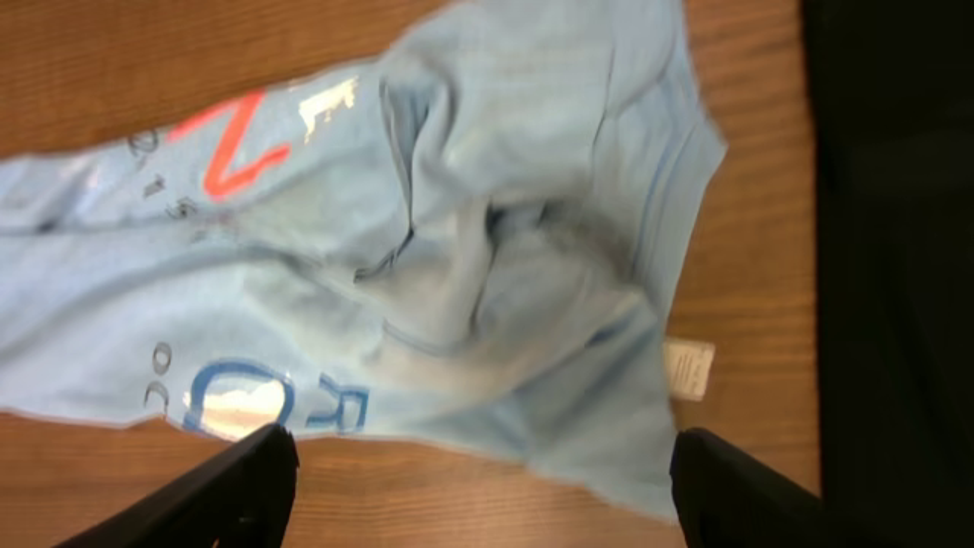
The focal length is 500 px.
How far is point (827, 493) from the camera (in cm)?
22.9
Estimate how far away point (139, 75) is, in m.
0.26
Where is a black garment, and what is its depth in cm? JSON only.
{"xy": [891, 46], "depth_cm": 19.0}
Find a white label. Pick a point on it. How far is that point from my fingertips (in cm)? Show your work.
Where the fingertips would meet: at (481, 453), depth ≈ 9.5 cm
White label: at (688, 355), depth ≈ 23.2 cm
Forward = object depth - fingertip depth = 23.2 - 9.5 = 13.7 cm
Right of the fingertips ≈ 9.7 cm
Down from the fingertips ≈ 0.5 cm
Total distance = √(forward² + right² + down²) = √(13.7² + 9.7² + 0.5²) = 16.8 cm
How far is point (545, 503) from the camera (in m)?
0.26
